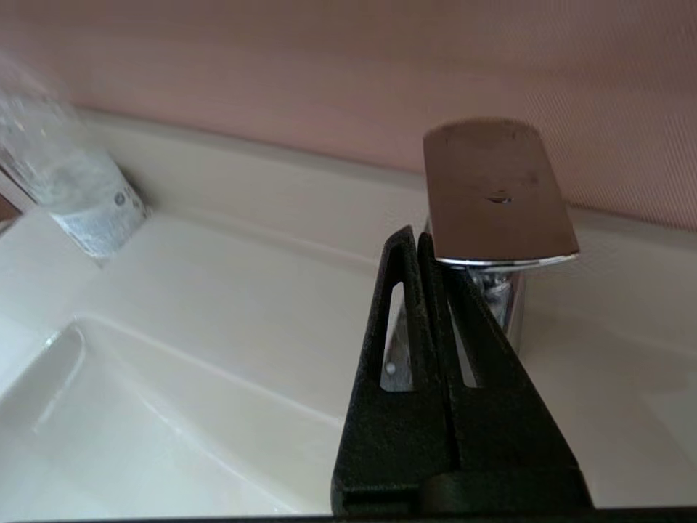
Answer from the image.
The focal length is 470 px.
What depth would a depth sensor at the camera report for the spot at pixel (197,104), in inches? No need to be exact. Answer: Its depth is about 12 in.
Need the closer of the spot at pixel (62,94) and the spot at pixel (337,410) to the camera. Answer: the spot at pixel (337,410)
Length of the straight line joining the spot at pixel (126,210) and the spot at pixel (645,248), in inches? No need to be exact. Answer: About 14 in apart.
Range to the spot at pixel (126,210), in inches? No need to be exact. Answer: Roughly 15 in.
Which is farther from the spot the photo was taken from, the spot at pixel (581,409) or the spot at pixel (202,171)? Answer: The spot at pixel (202,171) is further.
